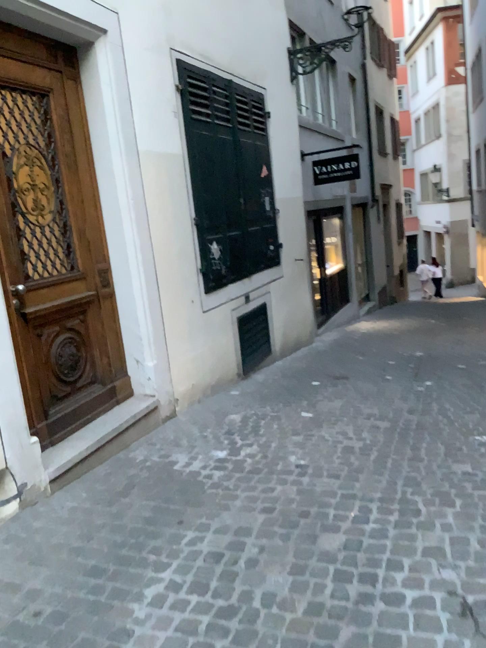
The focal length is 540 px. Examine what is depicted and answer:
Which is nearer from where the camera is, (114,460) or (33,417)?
(33,417)

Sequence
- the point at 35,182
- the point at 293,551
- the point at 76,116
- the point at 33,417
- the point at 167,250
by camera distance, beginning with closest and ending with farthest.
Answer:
the point at 293,551, the point at 33,417, the point at 35,182, the point at 76,116, the point at 167,250

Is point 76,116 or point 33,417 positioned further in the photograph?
point 76,116

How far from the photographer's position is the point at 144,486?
3.13m

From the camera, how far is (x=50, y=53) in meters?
3.50

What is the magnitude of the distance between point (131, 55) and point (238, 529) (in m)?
3.35

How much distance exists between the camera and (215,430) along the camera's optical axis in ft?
13.2

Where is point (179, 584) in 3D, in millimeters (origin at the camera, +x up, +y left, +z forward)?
(-1080, 251, 2182)

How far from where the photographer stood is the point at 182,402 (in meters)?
4.55

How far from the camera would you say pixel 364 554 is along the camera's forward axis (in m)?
2.27

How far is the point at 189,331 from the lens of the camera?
4.64m

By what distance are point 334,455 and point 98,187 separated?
2491 millimetres

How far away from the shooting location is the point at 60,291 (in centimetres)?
356

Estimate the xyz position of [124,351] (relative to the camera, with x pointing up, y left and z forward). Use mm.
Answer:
(-265, 894, 4105)

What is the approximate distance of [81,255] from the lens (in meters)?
3.78

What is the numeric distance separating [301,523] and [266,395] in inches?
93.4

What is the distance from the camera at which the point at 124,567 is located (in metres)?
2.33

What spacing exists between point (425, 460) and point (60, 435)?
2.26 meters

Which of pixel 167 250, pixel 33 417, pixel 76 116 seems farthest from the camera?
pixel 167 250

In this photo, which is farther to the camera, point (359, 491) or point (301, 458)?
point (301, 458)

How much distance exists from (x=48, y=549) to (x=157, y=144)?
3051mm

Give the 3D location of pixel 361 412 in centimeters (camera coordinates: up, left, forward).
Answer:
(-75, -94, 425)

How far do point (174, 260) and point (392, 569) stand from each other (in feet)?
9.85
